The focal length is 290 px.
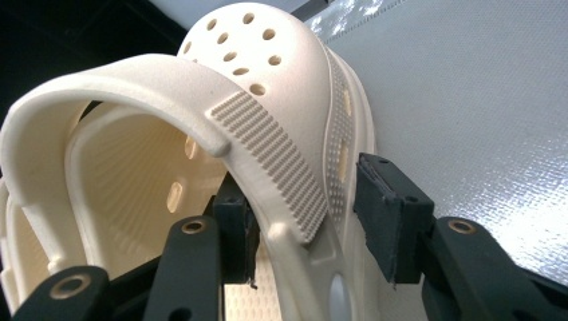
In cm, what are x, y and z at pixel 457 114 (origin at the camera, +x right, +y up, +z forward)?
(17.6, 4.6, 29.3)

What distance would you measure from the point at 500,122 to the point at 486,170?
0.157 ft

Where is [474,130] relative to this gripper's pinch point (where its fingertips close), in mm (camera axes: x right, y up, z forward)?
(175, 35, 166)

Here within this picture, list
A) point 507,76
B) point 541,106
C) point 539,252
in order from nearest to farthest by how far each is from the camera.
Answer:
point 539,252 → point 541,106 → point 507,76

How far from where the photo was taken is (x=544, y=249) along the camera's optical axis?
8.68 inches

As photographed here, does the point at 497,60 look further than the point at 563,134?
Yes

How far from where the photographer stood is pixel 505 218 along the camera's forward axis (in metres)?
0.24

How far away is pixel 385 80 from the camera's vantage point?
35.5 cm

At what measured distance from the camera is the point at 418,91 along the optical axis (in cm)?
32.4

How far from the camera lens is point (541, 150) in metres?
0.24

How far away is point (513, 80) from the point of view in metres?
0.27

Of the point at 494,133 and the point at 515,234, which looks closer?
the point at 515,234

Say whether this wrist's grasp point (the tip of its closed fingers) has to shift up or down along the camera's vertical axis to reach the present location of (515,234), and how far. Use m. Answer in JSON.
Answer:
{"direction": "down", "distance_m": 0.054}

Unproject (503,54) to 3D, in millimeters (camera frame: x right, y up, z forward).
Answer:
(215, 104, 283)

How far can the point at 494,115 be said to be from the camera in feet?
0.89

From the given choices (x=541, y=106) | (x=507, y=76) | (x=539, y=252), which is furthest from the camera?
(x=507, y=76)

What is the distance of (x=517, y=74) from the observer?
0.889ft

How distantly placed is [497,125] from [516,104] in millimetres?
23

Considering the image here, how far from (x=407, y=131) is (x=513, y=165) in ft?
0.33

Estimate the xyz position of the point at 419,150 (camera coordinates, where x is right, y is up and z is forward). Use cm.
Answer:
(14.3, 1.0, 30.4)

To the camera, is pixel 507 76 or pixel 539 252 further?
pixel 507 76

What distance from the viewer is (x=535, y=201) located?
0.768 ft

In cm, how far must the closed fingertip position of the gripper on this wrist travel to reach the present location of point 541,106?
26.3

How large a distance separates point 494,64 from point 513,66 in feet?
0.05

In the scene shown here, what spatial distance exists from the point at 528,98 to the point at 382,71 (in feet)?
0.49
